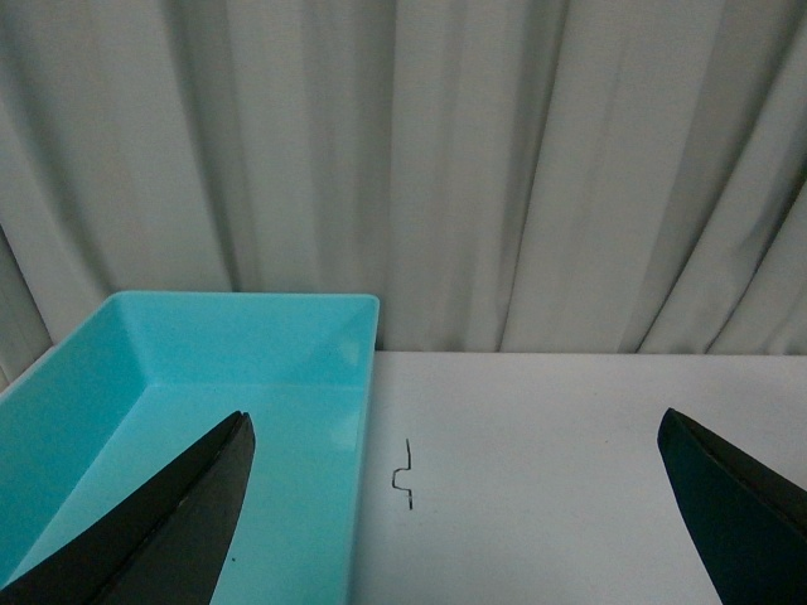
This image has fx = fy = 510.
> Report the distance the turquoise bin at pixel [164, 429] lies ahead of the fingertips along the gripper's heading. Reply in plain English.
The fingertips would draw even with the turquoise bin at pixel [164, 429] after a forward move of 0.254 metres.
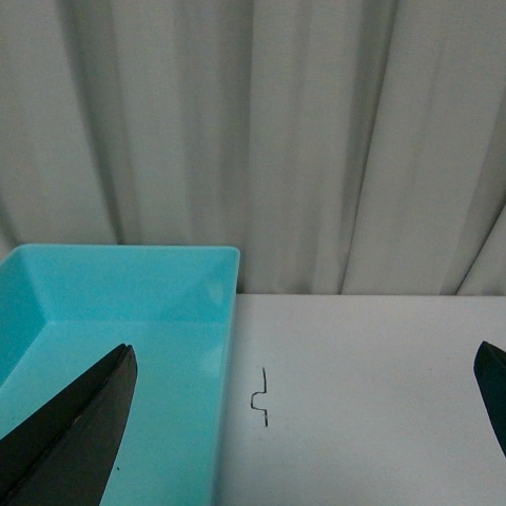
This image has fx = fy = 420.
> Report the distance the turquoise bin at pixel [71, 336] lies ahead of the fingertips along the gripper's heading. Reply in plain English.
The fingertips would draw even with the turquoise bin at pixel [71, 336] after a forward move of 0.288 metres.
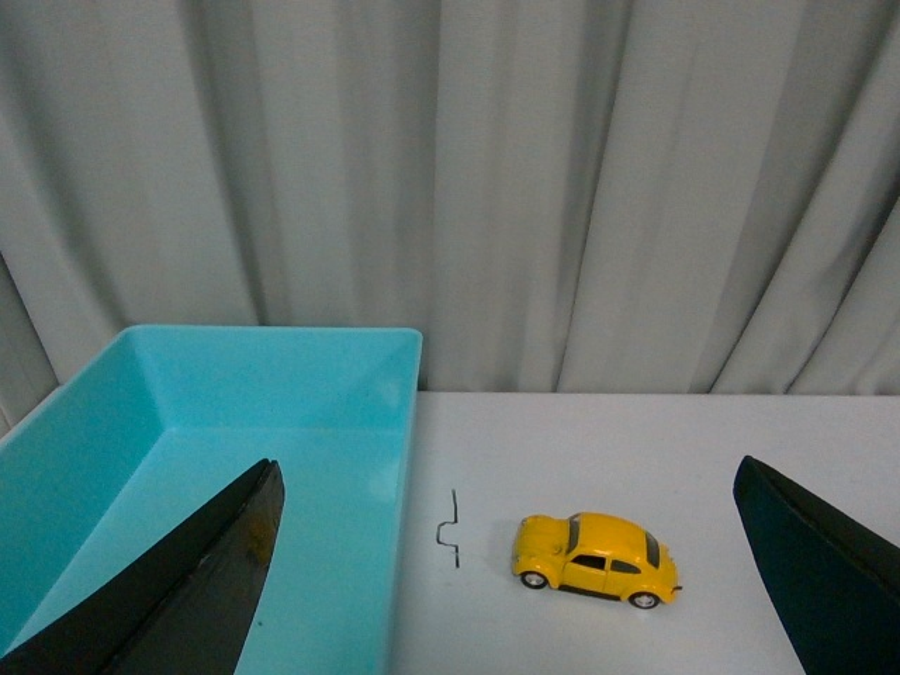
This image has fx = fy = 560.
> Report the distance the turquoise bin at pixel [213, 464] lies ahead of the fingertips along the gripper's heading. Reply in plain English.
The fingertips would draw even with the turquoise bin at pixel [213, 464] after a forward move of 0.271 metres.
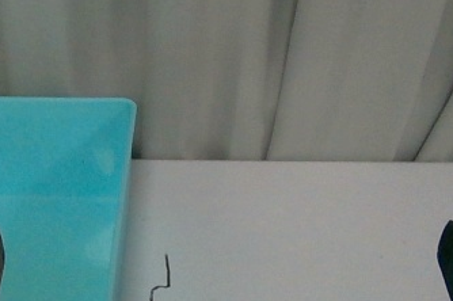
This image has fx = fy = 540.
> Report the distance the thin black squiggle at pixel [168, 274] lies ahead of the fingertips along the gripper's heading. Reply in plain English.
The fingertips would draw even with the thin black squiggle at pixel [168, 274] after a forward move of 0.229 metres.
